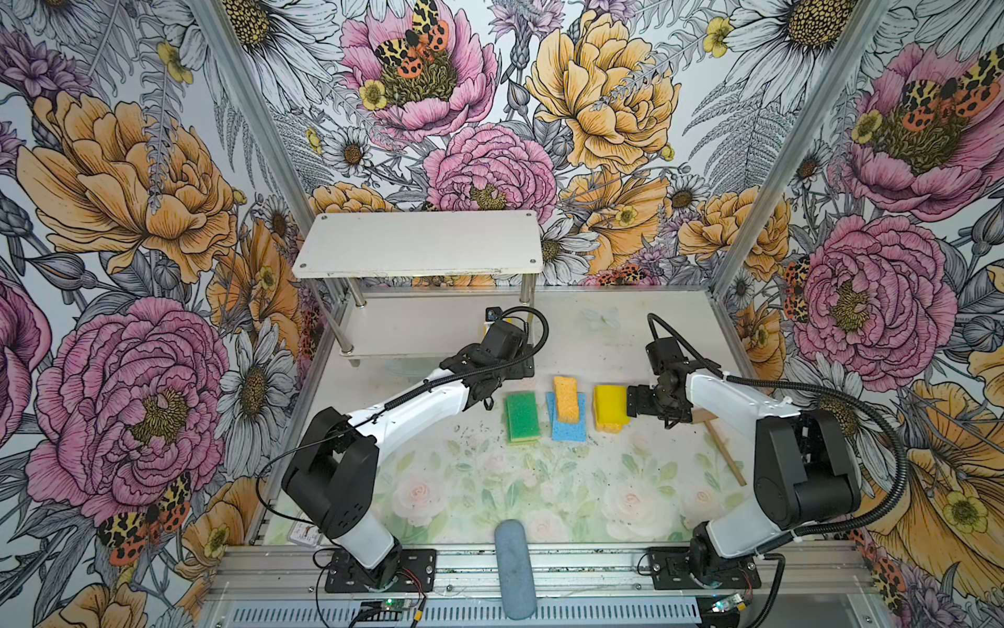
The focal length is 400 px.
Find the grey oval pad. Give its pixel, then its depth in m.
(511, 544), 0.757 m
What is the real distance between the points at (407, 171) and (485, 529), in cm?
84.3
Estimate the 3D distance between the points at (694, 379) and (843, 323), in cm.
42.9
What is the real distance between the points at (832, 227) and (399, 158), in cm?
98.4
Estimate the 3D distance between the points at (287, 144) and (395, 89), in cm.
30.2
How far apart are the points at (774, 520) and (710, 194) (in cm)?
83.9
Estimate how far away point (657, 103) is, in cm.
88.4
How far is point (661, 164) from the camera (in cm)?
97.6
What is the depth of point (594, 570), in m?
0.767
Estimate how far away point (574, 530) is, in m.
0.800
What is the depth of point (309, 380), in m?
1.086
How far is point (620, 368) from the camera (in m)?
1.067
